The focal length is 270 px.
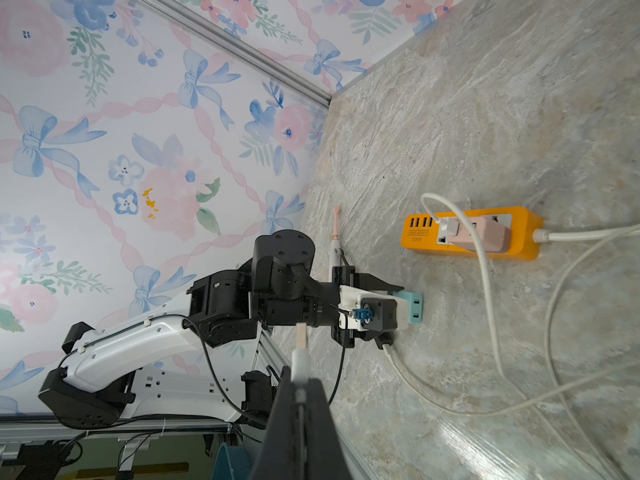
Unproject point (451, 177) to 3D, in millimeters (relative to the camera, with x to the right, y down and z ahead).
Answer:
(192, -86, 407)

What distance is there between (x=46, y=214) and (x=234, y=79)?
0.56 meters

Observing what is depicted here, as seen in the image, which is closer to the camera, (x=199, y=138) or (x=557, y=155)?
(x=557, y=155)

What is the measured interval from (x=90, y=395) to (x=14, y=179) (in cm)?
51.8

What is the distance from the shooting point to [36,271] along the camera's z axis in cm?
56.8

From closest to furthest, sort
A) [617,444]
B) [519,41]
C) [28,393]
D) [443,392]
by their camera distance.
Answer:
[617,444], [443,392], [519,41], [28,393]

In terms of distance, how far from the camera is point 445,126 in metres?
0.44

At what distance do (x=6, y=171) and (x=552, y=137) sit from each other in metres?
0.95

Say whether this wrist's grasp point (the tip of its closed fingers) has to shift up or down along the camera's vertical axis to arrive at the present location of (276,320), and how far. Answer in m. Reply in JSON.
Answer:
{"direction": "down", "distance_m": 0.045}

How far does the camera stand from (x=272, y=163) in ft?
2.74

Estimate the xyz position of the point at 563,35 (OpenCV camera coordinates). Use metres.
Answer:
(0.279, -0.219, 0.327)

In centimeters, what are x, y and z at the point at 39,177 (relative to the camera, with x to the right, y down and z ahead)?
(-62.6, -13.1, 56.1)

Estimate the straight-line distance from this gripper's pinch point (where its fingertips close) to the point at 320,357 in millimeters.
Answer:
510

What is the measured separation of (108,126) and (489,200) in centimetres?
80.2

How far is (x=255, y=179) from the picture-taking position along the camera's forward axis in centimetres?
81.2

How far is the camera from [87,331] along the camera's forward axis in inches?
13.30

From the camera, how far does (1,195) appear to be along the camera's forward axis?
0.53 m

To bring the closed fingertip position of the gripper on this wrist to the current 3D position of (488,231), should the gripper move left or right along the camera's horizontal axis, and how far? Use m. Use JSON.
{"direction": "right", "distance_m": 0.169}

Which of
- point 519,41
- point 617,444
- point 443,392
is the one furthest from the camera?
point 519,41

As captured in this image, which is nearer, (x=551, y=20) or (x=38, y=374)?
(x=551, y=20)

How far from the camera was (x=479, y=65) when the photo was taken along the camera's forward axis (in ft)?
1.35

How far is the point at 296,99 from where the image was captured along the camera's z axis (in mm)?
857

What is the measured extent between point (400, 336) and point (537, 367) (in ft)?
0.55

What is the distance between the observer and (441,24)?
1.662ft

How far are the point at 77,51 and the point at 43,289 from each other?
20.41 inches

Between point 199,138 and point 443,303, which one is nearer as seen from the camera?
point 443,303

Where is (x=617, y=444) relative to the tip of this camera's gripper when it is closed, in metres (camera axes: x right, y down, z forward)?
(0.236, 0.097, 0.129)
